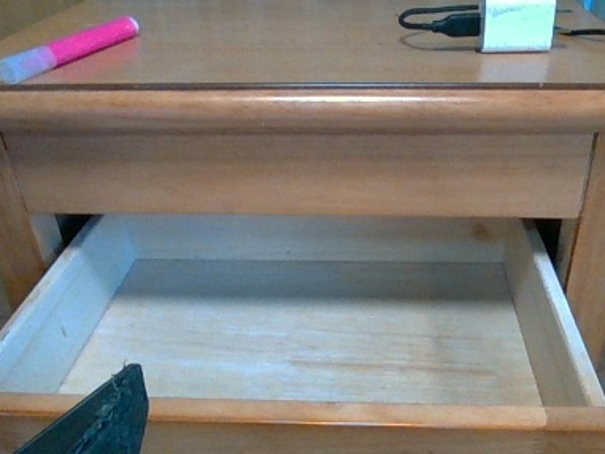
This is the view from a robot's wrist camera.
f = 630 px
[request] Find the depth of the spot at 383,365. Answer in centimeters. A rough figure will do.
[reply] 45 cm
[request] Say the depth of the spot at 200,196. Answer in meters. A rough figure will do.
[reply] 0.43 m
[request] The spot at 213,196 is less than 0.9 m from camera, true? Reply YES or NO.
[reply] YES
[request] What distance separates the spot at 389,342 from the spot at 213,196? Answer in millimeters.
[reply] 172 mm
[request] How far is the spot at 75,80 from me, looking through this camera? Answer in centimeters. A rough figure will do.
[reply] 40 cm
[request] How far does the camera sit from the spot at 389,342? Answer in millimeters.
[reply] 475 mm
